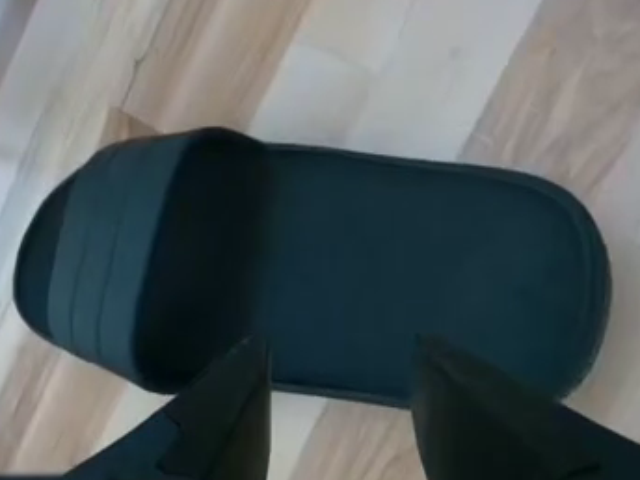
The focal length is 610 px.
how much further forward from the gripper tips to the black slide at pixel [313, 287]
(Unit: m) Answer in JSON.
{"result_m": 0.087}
